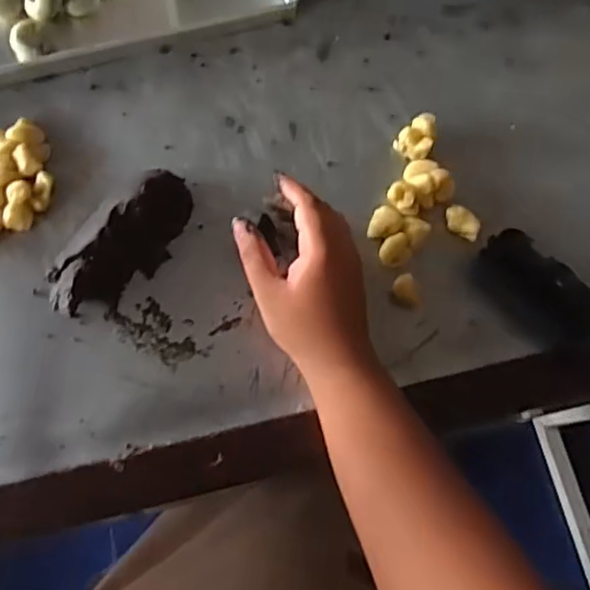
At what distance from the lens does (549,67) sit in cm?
58.2

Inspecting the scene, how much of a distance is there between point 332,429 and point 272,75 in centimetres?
32.4

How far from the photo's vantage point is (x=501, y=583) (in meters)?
0.383

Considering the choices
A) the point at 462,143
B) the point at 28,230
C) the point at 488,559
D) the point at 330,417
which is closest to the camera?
the point at 488,559

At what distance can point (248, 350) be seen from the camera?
1.560ft

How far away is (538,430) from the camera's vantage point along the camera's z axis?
1162 mm

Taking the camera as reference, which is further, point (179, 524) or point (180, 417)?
point (179, 524)

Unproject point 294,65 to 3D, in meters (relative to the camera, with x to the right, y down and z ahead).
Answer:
(-0.001, -0.228, 0.548)

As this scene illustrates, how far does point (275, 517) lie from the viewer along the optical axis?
1.863ft

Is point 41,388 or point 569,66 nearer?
point 41,388

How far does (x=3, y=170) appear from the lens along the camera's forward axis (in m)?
0.466

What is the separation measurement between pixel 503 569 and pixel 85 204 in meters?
0.386

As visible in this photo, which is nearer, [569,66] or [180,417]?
[180,417]

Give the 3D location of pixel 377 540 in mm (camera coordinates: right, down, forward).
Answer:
(48, 146, 411)

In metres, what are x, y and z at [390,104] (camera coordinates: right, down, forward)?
(0.090, -0.186, 0.552)

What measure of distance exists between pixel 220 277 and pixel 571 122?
14.13 inches

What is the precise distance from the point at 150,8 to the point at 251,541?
0.529 meters

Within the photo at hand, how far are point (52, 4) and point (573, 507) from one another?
1.121 meters

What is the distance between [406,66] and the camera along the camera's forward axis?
22.15 inches

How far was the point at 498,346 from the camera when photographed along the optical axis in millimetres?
493

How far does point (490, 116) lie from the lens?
1.809 ft

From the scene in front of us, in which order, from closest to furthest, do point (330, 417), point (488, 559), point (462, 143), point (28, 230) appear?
point (488, 559), point (330, 417), point (28, 230), point (462, 143)

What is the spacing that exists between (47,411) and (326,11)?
17.74 inches
